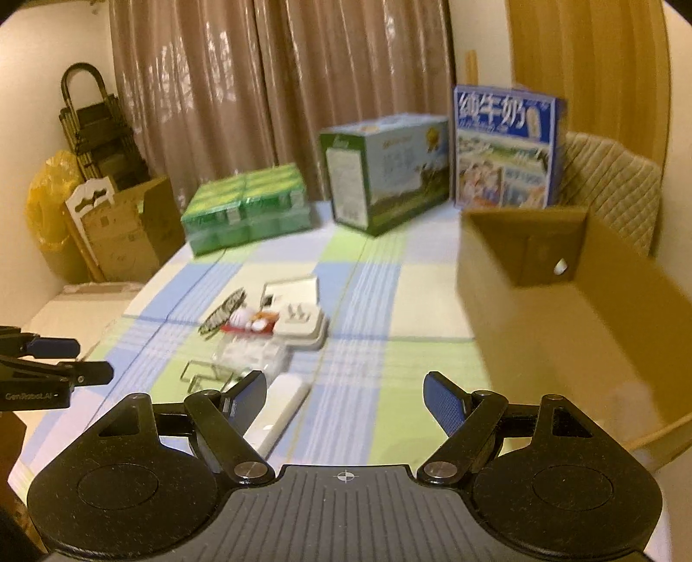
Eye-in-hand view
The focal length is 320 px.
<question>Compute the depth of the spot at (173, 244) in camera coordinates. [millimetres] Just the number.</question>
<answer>1267</answer>
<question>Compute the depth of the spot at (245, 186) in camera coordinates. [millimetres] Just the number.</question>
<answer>684</answer>
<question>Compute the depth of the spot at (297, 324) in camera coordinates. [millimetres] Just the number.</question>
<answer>406</answer>
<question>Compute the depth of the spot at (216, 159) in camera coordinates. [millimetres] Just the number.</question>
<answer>1601</answer>
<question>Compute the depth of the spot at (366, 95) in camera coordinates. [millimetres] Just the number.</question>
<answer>1276</answer>
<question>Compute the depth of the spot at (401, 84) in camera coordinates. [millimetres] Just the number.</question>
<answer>1195</answer>
